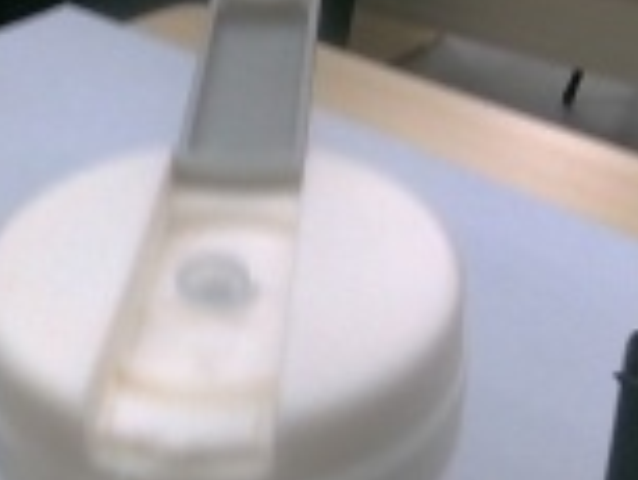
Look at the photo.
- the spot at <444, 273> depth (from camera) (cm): 14.3
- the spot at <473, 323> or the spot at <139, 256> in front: spot at <139, 256>
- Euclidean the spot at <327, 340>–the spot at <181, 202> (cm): 4.3
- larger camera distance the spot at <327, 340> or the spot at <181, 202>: spot at <181, 202>
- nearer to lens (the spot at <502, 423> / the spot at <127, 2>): spot at <502, 423>
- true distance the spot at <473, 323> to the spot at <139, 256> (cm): 19.3
